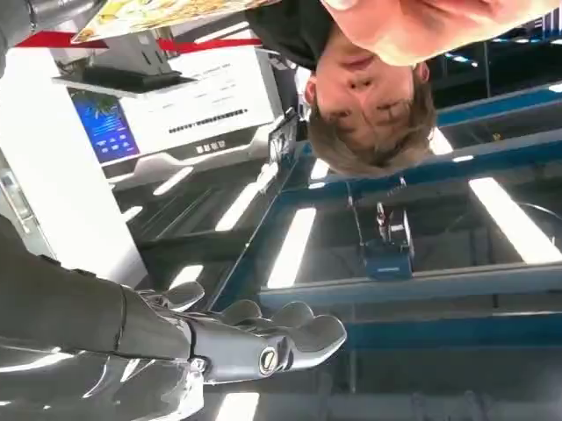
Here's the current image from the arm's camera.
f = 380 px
**Question:** camera distance: the point at (361, 402) less than the point at (315, 300)?
a. Yes
b. No
**Answer:** a.

**Question:** what is distance of the point at (536, 288) to the camera
a. 3.47 m
b. 2.30 m
**Answer:** b.

**Question:** Which one's nearer, the point at (537, 148) or the point at (500, 328)?
a. the point at (500, 328)
b. the point at (537, 148)
**Answer:** a.

**Question:** How much distance lies between the point at (500, 328) and the point at (536, 288), point to point?
a. 0.78 m
b. 0.39 m
**Answer:** b.

**Question:** The point at (394, 360) is how far from the camera?
a. 2.21 m
b. 3.38 m
c. 1.45 m
**Answer:** a.

**Question:** Can you tell how far the point at (447, 365) is from the camera?
a. 2.11 m
b. 4.13 m
**Answer:** a.

**Question:** Find the distance between the point at (447, 365) and the point at (394, 360).
a. 0.39 m
b. 0.27 m
**Answer:** b.

